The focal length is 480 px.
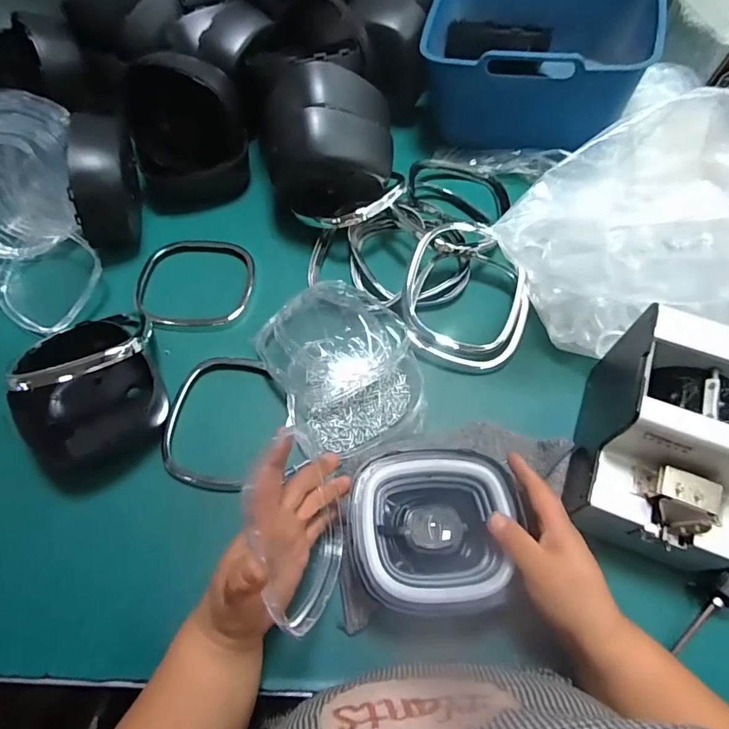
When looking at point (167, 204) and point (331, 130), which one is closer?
point (331, 130)

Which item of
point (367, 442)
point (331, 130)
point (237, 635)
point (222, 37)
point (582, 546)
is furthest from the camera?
point (222, 37)

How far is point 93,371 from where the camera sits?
1.816 feet

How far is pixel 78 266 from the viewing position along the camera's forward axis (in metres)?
0.675

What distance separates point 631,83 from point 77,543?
1.213 m

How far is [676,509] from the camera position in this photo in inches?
15.68

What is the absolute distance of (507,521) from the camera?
0.402m

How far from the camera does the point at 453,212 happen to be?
0.672 m

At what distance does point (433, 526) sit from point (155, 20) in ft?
2.586

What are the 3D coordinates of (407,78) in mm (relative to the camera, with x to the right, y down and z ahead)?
(62, -425, 725)

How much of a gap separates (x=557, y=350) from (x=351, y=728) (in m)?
0.431

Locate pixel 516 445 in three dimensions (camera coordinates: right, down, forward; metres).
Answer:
(0.160, 0.087, 0.515)

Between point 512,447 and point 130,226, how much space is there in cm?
54.0

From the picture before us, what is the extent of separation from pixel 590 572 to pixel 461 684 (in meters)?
0.132

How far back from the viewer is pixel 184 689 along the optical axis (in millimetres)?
347

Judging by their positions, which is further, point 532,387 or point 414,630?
point 532,387

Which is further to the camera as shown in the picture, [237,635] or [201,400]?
[201,400]

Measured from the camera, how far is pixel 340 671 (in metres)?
0.422

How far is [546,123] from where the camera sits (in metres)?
0.668

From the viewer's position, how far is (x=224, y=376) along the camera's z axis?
1.826 feet

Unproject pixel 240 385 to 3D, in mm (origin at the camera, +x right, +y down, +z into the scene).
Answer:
(-149, 26, 560)

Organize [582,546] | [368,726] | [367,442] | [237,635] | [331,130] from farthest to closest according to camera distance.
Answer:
[331,130], [367,442], [582,546], [237,635], [368,726]

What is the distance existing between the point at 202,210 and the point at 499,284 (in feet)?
1.461
